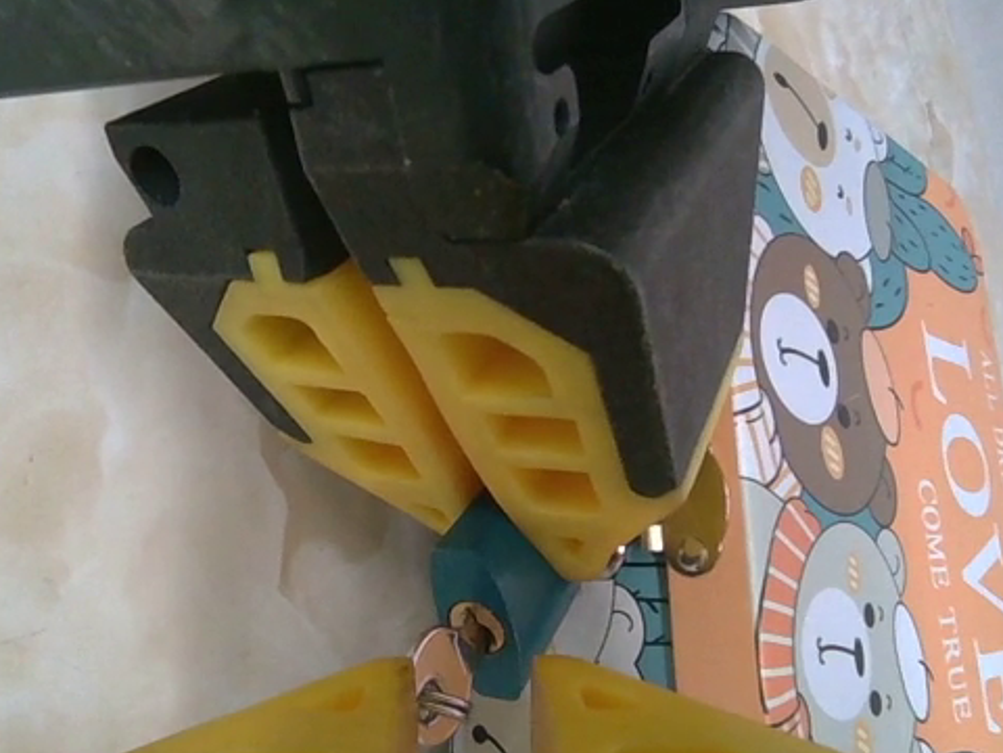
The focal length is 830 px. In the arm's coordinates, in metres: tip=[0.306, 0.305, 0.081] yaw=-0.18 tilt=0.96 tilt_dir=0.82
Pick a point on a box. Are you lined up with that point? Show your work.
Box: at (889, 505)
Spot straight below the gripper: (230, 681)
Offset right in the image ≈ 0.100 m
Offset up in the image ≈ 0.031 m
Image right, in the arm's axes = (cos(yaw), sin(yaw)) = (cos(-0.18), sin(-0.18)) = (0.984, -0.179)
Image up, in the arm's axes = (-sin(yaw), cos(yaw)) = (0.179, 0.984)
Move = offset right × image right + offset up × image up = 0.100 × (0.984, -0.179) + 0.031 × (0.179, 0.984) = (0.104, 0.013) m
New position = tip + move = (0.306, 0.305) + (0.104, 0.013) = (0.410, 0.318) m
Length of the move = √(0.104² + 0.013²) = 0.105 m
Lined up (within 0.02 m)? 0.105 ≥ 0.02, so no
